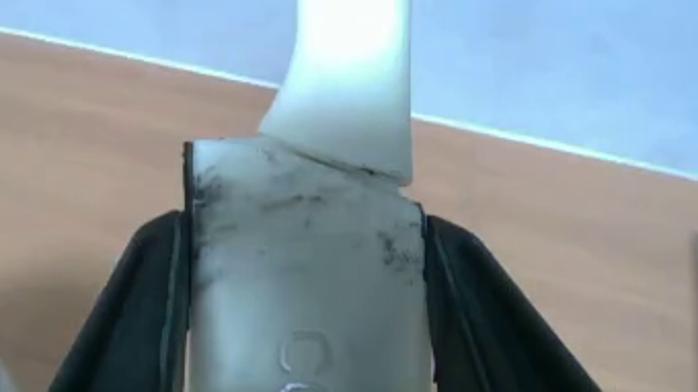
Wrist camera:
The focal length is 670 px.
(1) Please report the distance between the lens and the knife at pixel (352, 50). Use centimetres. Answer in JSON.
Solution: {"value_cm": 13.6}
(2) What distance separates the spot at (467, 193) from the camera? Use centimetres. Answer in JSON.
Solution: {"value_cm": 63.7}
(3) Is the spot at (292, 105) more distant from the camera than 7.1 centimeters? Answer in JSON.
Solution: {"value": true}
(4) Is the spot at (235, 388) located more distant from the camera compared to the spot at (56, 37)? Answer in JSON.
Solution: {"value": false}
